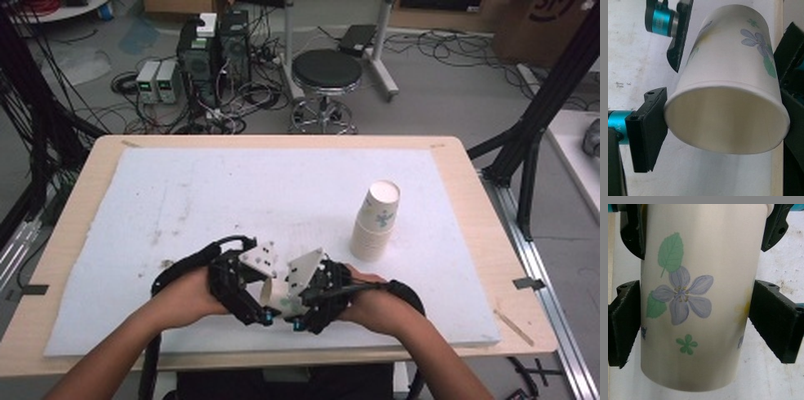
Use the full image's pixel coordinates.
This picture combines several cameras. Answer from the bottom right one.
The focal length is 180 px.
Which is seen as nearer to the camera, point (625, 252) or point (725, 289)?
point (725, 289)

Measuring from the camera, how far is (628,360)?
0.14 metres

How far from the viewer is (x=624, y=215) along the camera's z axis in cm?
6.3

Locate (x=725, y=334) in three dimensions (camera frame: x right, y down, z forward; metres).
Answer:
(0.007, 0.013, 0.069)

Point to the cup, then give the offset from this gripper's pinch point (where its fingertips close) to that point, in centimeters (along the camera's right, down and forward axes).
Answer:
(692, 256), offset (0.2, -2.1, -5.4)

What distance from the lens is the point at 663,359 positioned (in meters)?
0.07

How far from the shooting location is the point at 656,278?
0.06 meters

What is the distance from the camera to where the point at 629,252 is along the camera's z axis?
0.523 feet

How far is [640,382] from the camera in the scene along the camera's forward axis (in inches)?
5.52

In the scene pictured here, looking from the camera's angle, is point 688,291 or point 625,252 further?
point 625,252

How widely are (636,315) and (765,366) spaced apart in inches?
5.66

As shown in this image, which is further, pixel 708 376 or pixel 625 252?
pixel 625 252

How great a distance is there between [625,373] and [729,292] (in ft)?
0.40

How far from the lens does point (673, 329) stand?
69 millimetres

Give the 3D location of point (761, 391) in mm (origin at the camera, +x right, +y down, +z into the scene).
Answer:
(51, 82, 171)

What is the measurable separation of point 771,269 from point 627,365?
0.17m

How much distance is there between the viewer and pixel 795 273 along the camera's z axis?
0.699 ft
